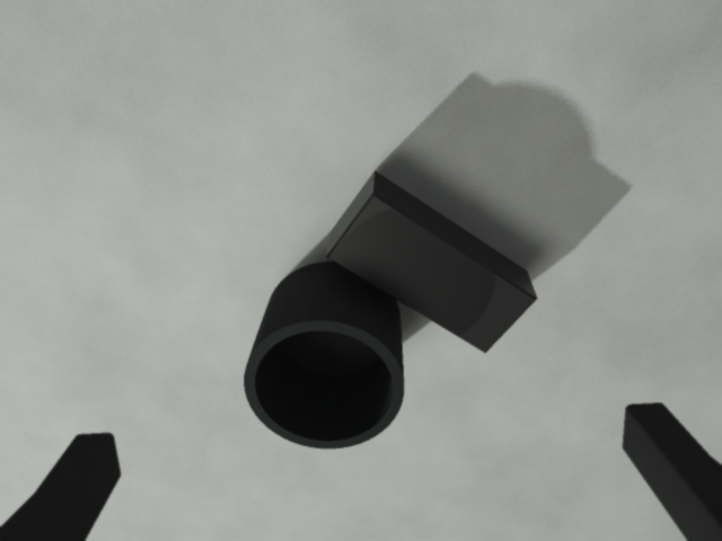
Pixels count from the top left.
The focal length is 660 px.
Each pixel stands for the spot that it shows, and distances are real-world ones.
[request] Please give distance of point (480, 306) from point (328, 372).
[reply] 7 centimetres
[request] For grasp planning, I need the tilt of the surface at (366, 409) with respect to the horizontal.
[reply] 89 deg
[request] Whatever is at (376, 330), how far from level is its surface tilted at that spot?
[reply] 90 deg
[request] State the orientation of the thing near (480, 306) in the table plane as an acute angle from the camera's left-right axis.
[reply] 34 deg
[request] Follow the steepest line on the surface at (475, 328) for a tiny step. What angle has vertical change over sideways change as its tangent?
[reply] 0 deg
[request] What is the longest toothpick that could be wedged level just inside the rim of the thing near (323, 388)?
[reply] 5 centimetres
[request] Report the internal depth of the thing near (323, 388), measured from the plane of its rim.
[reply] 4 centimetres
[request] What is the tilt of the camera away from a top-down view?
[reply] 28 deg
